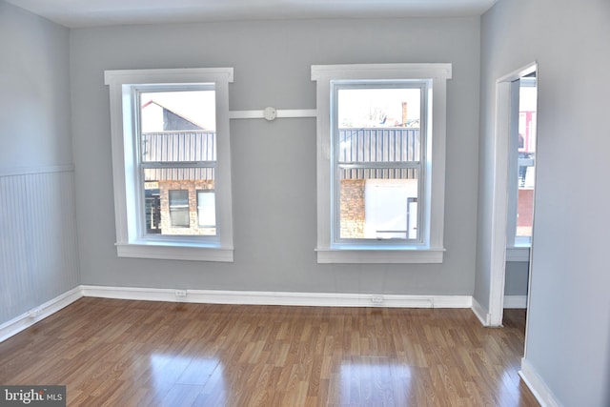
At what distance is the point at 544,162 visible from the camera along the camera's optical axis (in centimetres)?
258

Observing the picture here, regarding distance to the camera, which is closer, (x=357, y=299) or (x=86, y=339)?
(x=86, y=339)

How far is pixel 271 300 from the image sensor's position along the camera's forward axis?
4152 millimetres

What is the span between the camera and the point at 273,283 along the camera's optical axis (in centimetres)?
414

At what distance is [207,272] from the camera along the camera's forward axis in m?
4.21

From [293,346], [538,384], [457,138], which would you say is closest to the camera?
[538,384]

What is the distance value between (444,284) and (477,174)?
104 cm

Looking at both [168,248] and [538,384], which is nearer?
[538,384]

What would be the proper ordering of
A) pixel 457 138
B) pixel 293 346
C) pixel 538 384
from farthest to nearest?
pixel 457 138 > pixel 293 346 > pixel 538 384

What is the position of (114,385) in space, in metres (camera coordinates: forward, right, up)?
(2.77, -1.19, -1.14)

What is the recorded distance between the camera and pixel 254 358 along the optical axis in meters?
3.11

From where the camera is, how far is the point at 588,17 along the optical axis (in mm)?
2094

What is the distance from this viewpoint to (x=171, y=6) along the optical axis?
3.51 meters

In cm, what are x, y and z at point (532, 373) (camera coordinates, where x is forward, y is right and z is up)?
(270, 139, -104)

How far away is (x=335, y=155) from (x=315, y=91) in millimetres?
611

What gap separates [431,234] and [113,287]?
10.2 ft

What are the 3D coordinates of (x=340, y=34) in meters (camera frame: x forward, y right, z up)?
(3.87, 0.31, 1.48)

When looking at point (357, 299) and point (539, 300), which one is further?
point (357, 299)

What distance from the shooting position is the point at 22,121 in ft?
11.9

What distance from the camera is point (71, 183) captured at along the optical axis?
4227mm

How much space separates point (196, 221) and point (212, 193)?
33cm

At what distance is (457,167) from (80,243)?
3.66 meters

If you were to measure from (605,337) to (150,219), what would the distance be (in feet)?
12.5
